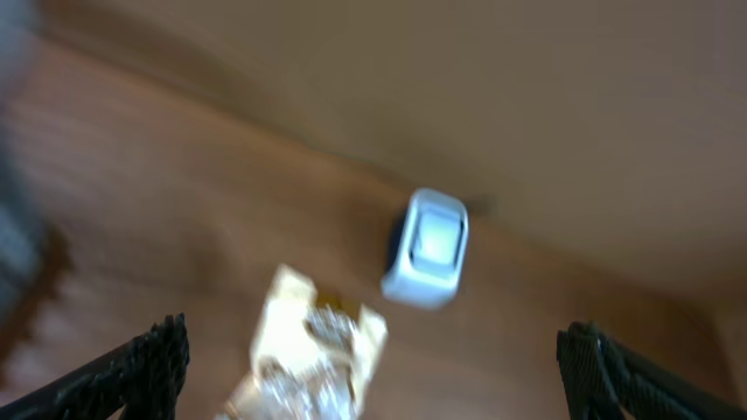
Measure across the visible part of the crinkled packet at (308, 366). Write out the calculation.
True span ≈ 14.3 cm
Edge pixels: (252, 343), (366, 391)
Apparent span = √((366 − 252)² + (391 − 343)²) = 124 px
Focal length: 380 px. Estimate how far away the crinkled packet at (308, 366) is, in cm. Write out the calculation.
Depth = focal length × true span / apparent span = 380 × 14.3 / 124 = 43.8 cm
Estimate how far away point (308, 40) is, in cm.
40.4
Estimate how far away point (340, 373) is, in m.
0.418
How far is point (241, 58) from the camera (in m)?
0.437
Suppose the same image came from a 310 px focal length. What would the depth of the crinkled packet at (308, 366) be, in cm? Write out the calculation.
Depth = focal length × true span / apparent span = 310 × 14.3 / 124 = 35.8 cm
